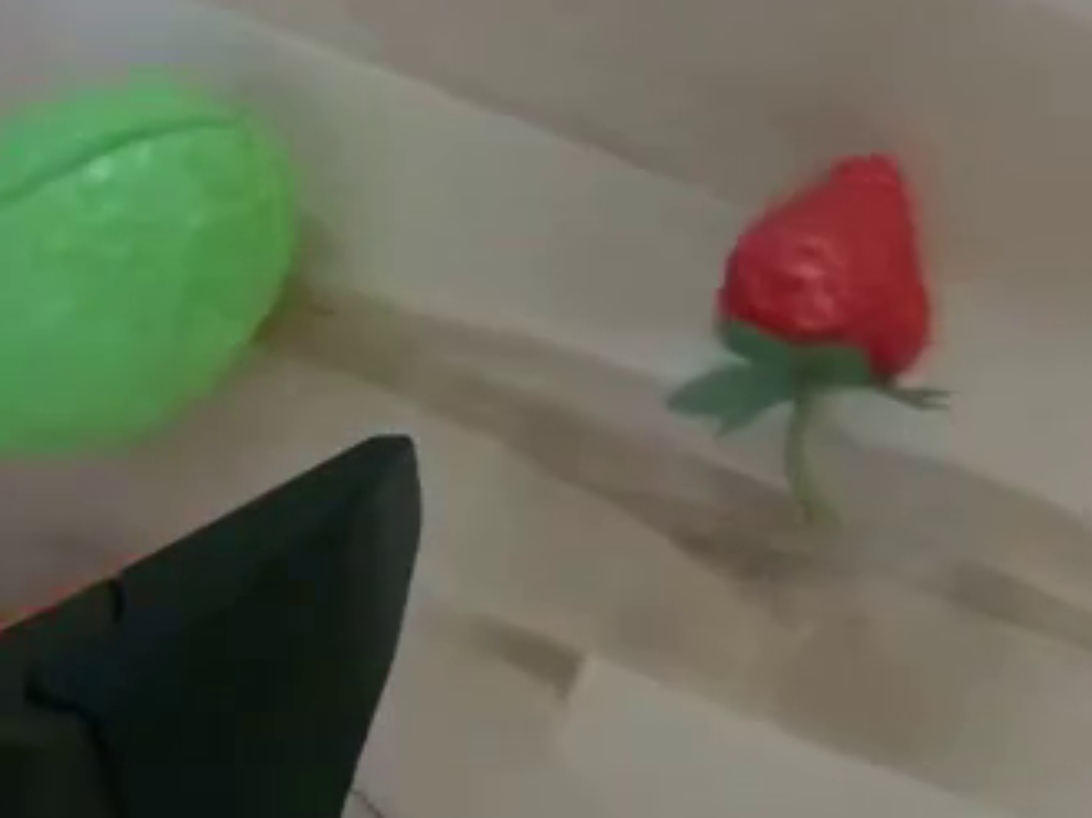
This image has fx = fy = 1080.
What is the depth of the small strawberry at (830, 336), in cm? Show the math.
Real size ≈ 3.0 cm
Edge pixels: (742, 235), (881, 395)
Apparent size = √((881 - 742)² + (395 - 235)²) = 212 px
Depth = focal length · real size / apparent size = 1080 · 3.0 / 212 = 15.3 cm
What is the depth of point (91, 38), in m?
0.18
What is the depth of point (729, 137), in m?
0.17
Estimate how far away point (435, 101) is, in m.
0.18
